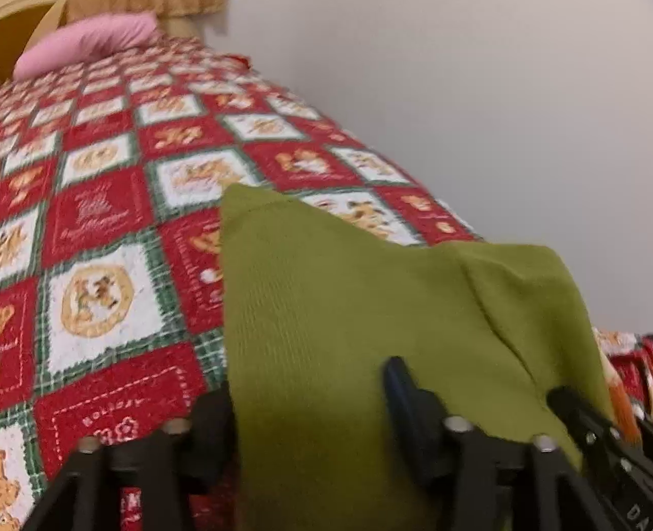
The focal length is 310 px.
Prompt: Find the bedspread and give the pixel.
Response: (82, 225)

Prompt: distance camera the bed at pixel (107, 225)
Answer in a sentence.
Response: It's 7.1 inches away.

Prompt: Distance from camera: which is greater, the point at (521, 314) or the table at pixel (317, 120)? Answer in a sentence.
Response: I can't find the table in this picture.

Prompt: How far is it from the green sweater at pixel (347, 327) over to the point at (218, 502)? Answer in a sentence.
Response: The distance is about 3.5 inches.

